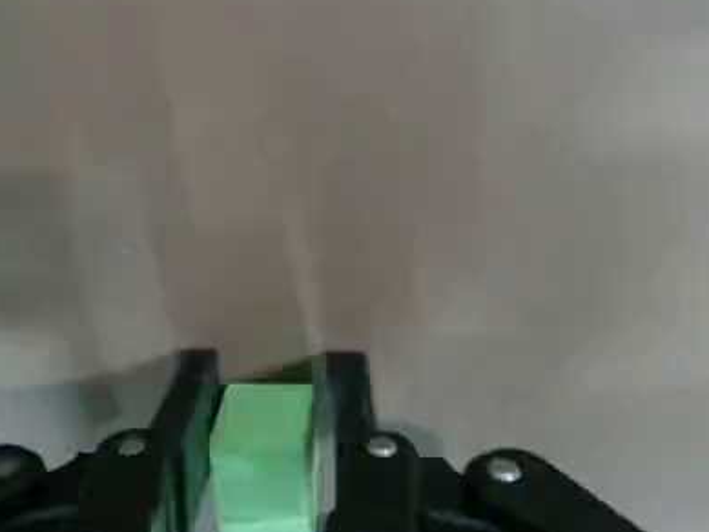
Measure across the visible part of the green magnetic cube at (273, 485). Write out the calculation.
True size ≈ 2.1 cm
Opposite edges: (210, 485), (319, 485)
Apparent size = 319 - 210 = 109 px
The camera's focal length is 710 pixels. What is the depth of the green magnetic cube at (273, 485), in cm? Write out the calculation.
Depth = focal length * true size / apparent size = 710 * 2.1 / 109 = 13.7 cm
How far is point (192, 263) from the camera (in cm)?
14.8
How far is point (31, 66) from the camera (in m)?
0.135
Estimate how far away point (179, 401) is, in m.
0.127
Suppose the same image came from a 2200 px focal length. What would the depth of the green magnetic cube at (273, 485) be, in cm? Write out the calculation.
Depth = focal length * true size / apparent size = 2200 * 2.1 / 109 = 42.4 cm
